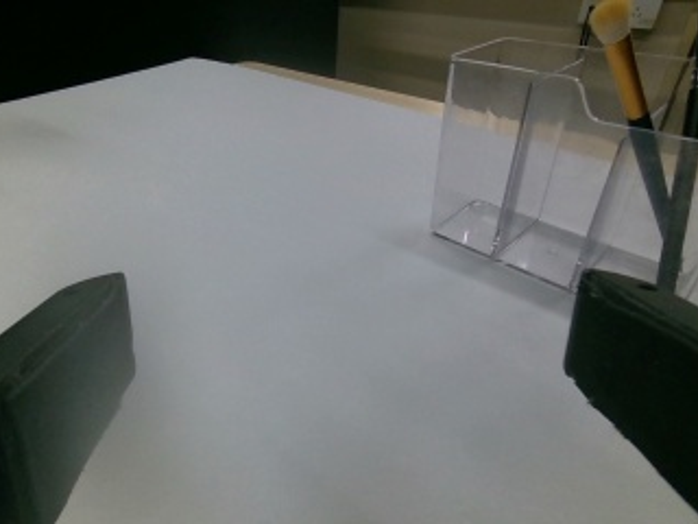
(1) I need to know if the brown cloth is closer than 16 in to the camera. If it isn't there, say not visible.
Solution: not visible
(2) Give a pixel on a tan-tipped brush, and its distance along the optical axis in inches. If it isn't there, say not visible.
Solution: (633, 75), 7.1 in
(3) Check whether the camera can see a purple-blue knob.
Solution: no
(4) In terms of distance from the camera, by what margin does pixel (99, 453) exceed pixel (70, 356) in inches? Leave out the unit.
Solution: 3.8
